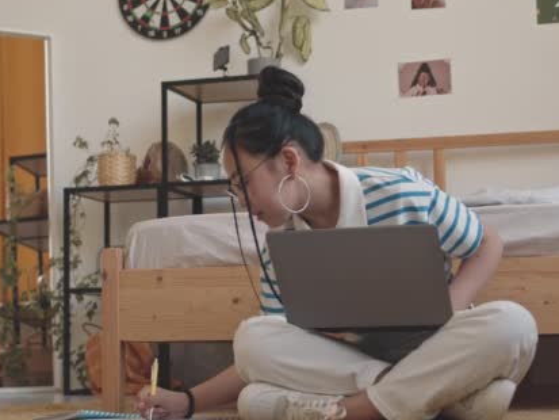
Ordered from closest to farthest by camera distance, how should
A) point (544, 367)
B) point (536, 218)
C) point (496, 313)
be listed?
point (496, 313) < point (536, 218) < point (544, 367)

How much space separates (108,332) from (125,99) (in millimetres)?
1708

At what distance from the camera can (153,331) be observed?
7.56ft

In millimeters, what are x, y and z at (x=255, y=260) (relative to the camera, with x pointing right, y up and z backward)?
(-52, -109, -2332)

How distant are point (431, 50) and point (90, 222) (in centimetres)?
134

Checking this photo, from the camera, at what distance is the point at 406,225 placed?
4.87ft

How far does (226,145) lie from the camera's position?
164 centimetres

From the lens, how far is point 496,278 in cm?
213

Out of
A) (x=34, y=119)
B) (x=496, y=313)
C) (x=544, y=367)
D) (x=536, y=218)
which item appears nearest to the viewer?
(x=496, y=313)

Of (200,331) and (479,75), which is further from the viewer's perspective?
(479,75)

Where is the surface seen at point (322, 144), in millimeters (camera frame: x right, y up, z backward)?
(66, 100, -1661)

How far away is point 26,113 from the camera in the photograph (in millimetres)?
3916

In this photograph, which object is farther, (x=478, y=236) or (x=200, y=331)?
(x=200, y=331)

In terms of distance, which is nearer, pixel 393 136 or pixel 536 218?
pixel 536 218

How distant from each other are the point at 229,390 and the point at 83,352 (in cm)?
211

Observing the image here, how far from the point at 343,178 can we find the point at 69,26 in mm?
2558

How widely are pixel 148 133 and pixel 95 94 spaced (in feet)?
0.82

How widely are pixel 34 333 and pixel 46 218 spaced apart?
41 centimetres

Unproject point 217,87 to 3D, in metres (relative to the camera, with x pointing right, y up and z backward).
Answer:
(-0.21, 0.41, -3.61)

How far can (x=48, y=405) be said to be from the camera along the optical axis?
275 centimetres

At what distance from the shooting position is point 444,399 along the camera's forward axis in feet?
5.03

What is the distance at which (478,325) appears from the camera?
151cm

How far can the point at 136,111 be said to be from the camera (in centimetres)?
388
